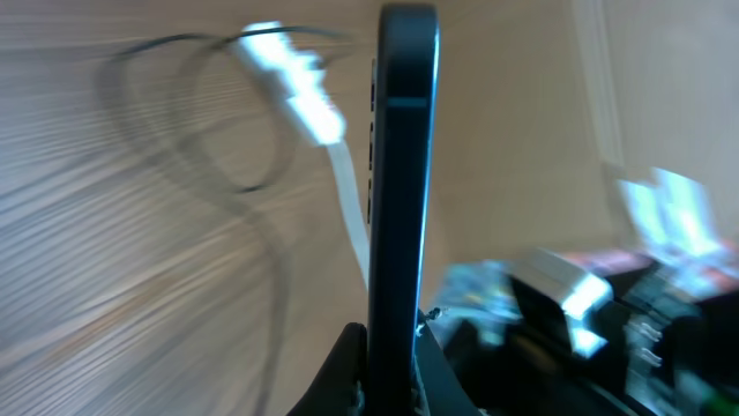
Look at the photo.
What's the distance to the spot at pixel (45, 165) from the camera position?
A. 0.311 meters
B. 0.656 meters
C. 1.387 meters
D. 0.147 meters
A
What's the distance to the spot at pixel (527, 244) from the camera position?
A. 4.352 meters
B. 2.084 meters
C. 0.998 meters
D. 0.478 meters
C
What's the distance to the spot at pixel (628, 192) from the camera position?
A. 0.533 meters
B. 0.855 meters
B
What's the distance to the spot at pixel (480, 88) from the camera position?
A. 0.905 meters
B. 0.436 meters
A
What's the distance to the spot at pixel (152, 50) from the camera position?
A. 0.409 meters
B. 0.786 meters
A
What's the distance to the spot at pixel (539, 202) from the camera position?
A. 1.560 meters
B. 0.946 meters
B
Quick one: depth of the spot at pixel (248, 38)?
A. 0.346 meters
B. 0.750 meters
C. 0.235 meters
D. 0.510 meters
D
